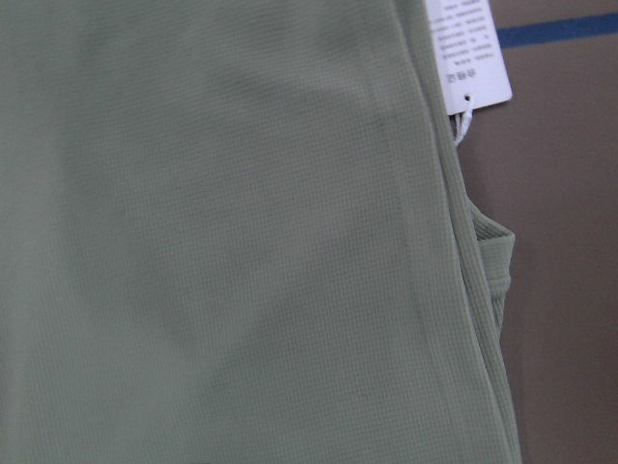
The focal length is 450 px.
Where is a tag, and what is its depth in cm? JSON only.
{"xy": [466, 45], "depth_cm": 21.9}
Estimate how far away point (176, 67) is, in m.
0.224
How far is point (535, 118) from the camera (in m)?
0.217
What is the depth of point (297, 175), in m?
0.219
